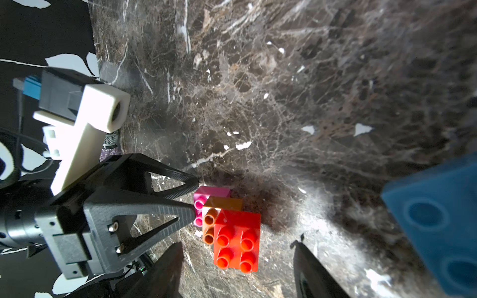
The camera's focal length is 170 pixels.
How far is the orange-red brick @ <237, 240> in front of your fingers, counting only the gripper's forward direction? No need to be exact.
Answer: The fingertips would draw level with the orange-red brick @ <237, 240> after a forward move of 2 cm.
